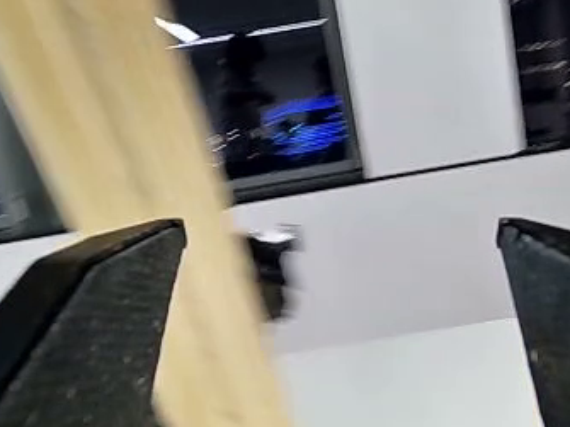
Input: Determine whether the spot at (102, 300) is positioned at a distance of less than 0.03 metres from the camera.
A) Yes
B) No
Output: B
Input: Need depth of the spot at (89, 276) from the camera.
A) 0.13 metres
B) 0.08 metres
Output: B
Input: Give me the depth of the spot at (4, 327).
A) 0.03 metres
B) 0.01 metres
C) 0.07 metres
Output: C
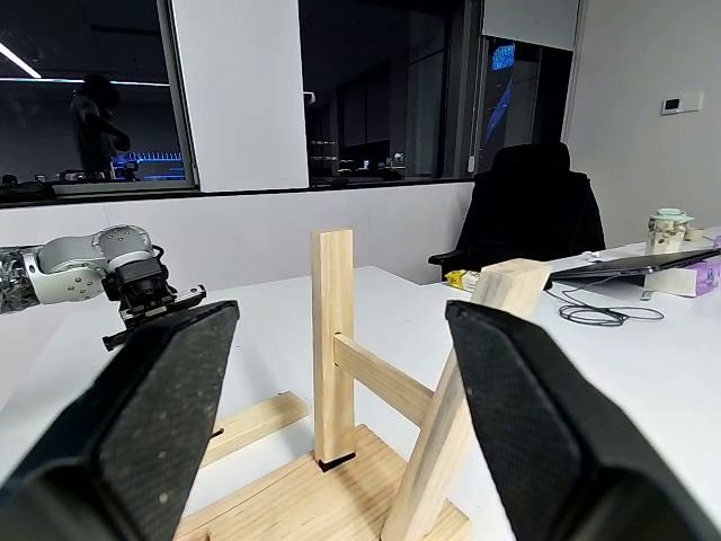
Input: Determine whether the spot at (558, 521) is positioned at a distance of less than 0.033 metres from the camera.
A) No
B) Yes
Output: A
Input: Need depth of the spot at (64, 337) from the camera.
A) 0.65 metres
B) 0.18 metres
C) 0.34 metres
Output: A
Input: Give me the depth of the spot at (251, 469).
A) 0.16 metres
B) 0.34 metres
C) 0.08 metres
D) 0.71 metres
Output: B
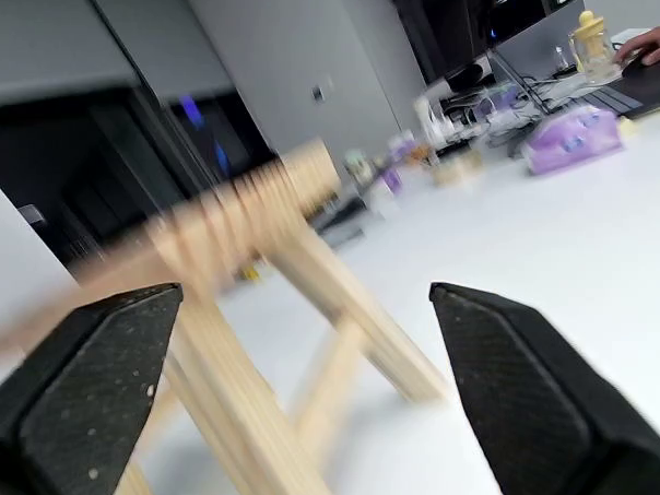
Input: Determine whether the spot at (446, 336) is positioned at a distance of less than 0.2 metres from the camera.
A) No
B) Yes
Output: B
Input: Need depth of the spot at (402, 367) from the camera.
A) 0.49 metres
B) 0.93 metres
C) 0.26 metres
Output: C
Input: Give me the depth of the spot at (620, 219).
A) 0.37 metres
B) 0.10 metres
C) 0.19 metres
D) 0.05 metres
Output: A
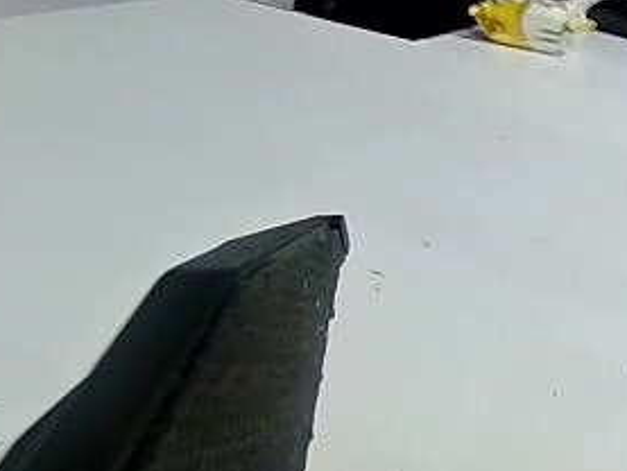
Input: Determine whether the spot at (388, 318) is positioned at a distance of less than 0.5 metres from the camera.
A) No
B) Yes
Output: B
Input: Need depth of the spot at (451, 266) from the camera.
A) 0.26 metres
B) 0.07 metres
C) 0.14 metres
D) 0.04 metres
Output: A
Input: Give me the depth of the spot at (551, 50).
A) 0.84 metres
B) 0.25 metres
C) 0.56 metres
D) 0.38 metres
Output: C
